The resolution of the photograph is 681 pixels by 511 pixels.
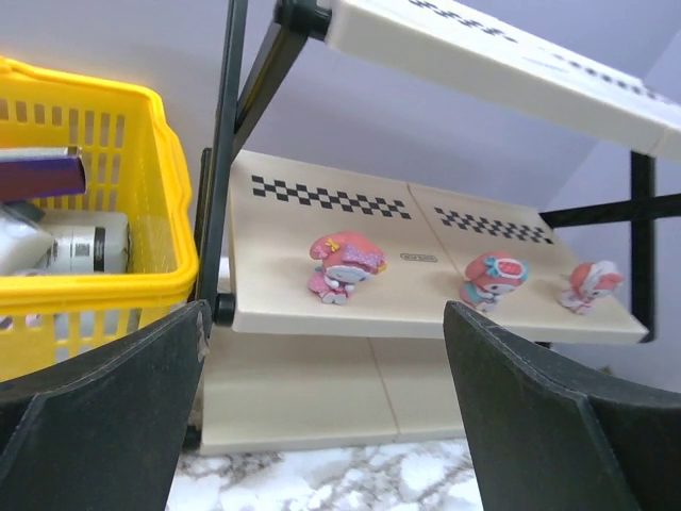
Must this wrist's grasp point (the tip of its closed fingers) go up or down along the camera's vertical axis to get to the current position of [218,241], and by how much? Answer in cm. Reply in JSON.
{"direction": "up", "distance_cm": 3.3}

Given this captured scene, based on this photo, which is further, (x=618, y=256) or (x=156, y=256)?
(x=618, y=256)

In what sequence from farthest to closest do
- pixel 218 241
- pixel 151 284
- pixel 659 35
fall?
pixel 659 35
pixel 218 241
pixel 151 284

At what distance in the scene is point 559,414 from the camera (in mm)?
70

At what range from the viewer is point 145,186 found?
459 mm

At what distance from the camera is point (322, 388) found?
0.515 metres

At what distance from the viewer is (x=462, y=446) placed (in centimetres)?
55.0

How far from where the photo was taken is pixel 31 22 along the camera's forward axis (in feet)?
1.360

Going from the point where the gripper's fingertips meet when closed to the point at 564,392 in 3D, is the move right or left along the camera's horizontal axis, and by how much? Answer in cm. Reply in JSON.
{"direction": "right", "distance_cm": 4.4}

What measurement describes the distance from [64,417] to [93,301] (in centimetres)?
22.5

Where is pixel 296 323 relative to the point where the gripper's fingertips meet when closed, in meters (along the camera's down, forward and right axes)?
(0.028, 0.166, -0.029)

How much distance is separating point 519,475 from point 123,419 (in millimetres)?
87

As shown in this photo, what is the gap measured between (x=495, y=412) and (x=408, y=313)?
257 mm

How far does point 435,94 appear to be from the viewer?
1.990ft

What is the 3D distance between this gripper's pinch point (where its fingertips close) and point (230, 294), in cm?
17.6

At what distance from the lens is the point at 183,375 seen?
0.416 ft

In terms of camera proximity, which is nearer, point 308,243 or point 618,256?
point 308,243

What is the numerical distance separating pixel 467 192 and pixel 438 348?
0.294 meters

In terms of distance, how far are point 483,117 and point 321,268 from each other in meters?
0.463

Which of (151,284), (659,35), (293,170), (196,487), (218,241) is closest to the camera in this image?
(151,284)

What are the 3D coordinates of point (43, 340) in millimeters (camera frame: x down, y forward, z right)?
(56, 291, -212)

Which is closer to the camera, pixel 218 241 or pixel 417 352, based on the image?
pixel 218 241

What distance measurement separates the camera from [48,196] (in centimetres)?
42.2

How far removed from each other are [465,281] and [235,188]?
0.243 metres

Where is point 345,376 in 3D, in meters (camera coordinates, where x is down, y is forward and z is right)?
(0.149, 0.539, 0.003)

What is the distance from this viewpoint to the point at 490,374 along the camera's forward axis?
10.3 cm

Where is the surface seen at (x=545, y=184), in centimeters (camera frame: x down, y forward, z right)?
(-14.8, 80.5, 39.3)
